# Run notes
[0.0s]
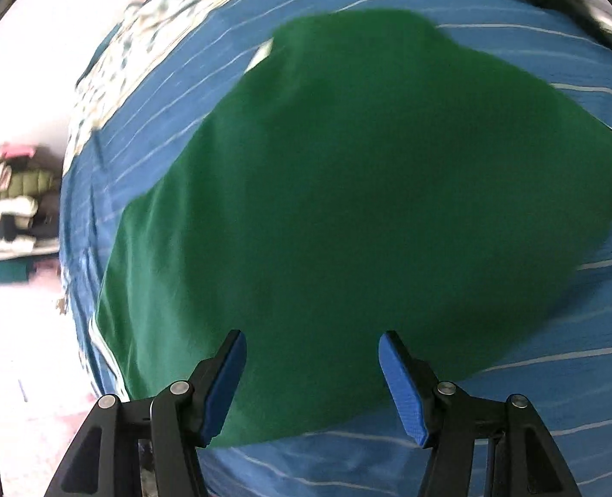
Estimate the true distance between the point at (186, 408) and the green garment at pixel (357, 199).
Roughly 15.2 centimeters.
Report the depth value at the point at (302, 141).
Roughly 18.8 centimeters.
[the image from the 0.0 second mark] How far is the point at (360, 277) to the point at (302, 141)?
Roughly 10.8 centimeters.
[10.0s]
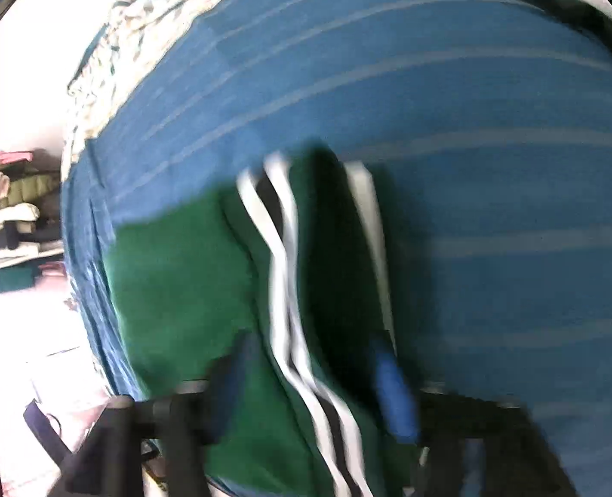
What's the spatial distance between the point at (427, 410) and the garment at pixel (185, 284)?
Roughly 15.3 centimeters.
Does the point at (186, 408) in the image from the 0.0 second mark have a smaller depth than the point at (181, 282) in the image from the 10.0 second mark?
Yes.
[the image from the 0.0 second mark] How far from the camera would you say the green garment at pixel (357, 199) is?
Roughly 17.1 centimeters.
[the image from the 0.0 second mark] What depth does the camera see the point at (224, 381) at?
Roughly 8.6 centimeters.
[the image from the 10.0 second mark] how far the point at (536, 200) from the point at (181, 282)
Roughly 23.8 centimeters.
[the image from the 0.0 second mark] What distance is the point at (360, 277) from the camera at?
Roughly 17.0 centimeters.
